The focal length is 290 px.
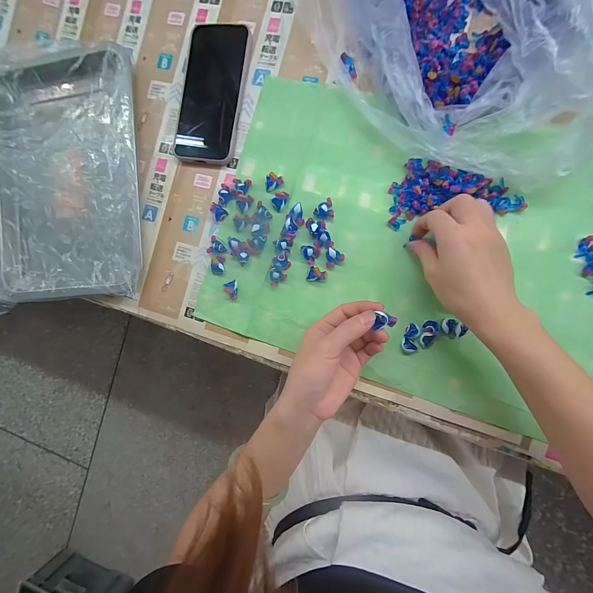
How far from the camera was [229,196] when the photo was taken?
1.162 feet

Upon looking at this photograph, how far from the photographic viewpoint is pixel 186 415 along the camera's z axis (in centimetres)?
112.7

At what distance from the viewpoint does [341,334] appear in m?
0.254

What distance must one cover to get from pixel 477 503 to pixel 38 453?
172.3 cm

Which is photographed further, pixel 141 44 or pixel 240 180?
pixel 141 44

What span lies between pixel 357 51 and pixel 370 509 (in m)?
0.475

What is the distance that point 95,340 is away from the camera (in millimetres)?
1234

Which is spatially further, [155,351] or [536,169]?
[155,351]

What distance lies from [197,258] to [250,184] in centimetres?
11.0

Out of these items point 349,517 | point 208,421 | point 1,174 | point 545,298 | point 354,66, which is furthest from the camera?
point 208,421

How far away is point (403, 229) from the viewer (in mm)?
330

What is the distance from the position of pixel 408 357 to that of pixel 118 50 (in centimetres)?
50.6

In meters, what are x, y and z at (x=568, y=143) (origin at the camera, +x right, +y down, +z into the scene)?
(0.238, -0.133, 0.280)

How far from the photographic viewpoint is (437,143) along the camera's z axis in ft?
0.998

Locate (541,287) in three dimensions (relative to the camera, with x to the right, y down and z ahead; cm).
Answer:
(24.4, -0.7, 30.9)

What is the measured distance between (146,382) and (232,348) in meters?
1.010

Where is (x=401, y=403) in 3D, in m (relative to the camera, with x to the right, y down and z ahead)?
(0.112, 0.116, 0.317)

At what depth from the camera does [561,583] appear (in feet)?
2.971

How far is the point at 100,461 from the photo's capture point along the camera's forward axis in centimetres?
120.5

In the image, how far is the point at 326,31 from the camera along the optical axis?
346mm

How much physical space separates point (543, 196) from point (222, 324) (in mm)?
357

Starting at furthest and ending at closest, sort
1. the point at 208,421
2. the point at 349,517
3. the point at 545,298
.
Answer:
the point at 208,421
the point at 545,298
the point at 349,517
